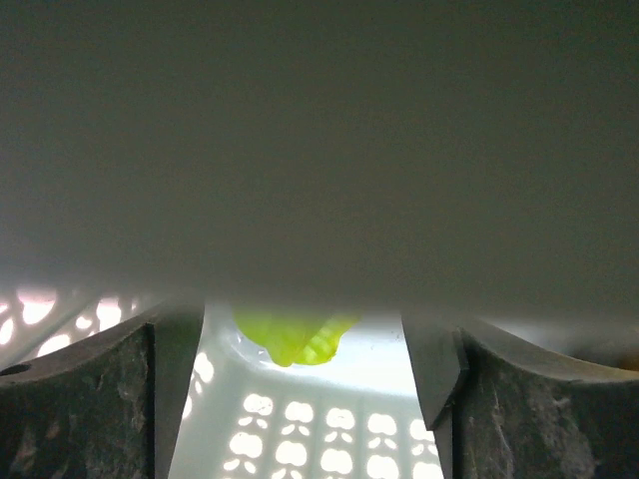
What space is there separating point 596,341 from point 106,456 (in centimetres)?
22.0

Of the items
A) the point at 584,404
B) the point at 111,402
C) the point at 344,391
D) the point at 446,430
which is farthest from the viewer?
the point at 344,391

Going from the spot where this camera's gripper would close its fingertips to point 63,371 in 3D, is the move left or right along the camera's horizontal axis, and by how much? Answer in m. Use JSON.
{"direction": "left", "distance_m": 0.039}

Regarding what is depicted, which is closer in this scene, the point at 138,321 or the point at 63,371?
the point at 63,371

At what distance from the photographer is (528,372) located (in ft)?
0.206

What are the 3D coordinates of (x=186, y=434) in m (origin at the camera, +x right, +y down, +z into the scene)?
(-0.061, 0.087, 0.175)

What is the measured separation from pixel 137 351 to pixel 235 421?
127mm

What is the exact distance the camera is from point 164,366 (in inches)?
4.12

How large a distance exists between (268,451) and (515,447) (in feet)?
0.501

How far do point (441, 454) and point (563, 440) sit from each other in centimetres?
5.5

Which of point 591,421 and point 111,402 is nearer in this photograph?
point 591,421

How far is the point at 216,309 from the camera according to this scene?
0.213 meters

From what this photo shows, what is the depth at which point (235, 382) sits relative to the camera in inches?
8.39

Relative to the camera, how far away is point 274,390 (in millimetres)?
217

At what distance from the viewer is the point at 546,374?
60 mm

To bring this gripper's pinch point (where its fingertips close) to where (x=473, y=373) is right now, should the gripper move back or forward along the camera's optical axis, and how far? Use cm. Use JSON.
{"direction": "back", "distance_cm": 6.7}

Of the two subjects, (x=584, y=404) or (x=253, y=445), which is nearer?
(x=584, y=404)

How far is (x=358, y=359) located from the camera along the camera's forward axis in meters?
0.219

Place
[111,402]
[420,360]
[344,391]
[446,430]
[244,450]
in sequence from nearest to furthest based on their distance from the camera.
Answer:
[111,402] < [446,430] < [420,360] < [244,450] < [344,391]

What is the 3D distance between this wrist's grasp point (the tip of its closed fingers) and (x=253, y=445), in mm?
96

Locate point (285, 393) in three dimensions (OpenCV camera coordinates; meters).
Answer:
(-0.020, 0.085, 0.218)

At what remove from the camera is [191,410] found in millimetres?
183

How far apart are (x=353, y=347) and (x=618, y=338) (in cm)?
13.4

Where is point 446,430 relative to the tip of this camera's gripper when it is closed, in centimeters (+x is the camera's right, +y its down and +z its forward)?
(3.9, 3.0, -5.0)

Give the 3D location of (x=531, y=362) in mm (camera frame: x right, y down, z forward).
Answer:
(39, 23, 72)

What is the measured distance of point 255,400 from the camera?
0.690 feet
